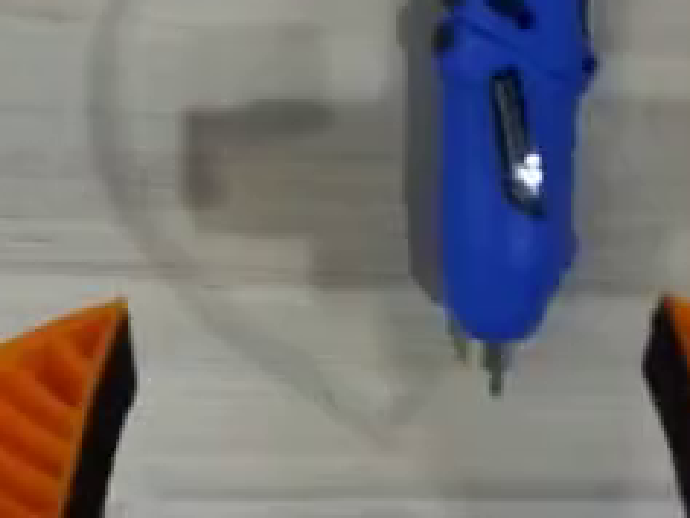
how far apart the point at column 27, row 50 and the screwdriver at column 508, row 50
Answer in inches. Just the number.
6.4

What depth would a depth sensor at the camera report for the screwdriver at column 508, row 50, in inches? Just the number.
13.3

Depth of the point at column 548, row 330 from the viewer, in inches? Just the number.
16.1

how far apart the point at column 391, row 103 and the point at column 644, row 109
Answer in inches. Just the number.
3.7

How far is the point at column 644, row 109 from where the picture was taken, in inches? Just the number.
15.3

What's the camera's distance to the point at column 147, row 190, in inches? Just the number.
15.1

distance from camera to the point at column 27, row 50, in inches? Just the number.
14.5

